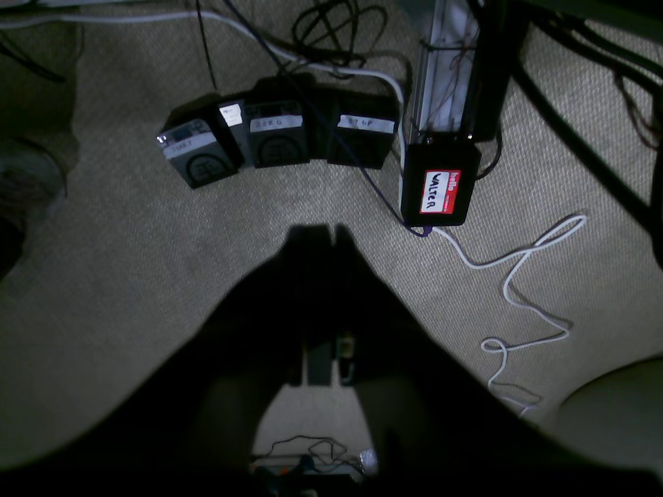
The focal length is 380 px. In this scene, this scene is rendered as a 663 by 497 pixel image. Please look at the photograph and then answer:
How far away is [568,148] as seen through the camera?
536 millimetres

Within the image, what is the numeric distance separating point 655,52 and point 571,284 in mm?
373

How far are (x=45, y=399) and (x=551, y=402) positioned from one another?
129.5 centimetres

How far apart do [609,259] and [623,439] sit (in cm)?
41.7

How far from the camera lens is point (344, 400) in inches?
32.40

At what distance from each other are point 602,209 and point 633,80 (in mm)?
189

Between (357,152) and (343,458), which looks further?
(343,458)

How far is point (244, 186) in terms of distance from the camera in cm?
57.0

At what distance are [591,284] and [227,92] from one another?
26.93 inches

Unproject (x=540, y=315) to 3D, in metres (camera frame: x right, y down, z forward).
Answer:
(0.397, 0.129, 0.732)

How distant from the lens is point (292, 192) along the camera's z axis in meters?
0.575

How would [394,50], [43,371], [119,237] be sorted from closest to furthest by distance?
[394,50]
[119,237]
[43,371]

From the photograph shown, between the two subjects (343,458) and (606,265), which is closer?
(606,265)

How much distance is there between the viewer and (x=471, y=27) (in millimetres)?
387

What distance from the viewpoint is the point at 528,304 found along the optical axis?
0.718m

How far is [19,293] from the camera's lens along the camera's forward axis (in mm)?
722

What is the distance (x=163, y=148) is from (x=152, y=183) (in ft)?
0.292

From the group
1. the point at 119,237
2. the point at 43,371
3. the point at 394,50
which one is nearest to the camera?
the point at 394,50

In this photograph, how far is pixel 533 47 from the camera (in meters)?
0.460

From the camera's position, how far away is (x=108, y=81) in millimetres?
476

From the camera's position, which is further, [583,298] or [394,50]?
[583,298]

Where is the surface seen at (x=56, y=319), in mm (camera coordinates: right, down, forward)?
(-590, 152, 771)

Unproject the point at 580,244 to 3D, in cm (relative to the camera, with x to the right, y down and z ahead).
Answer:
(40.8, -0.6, 63.4)
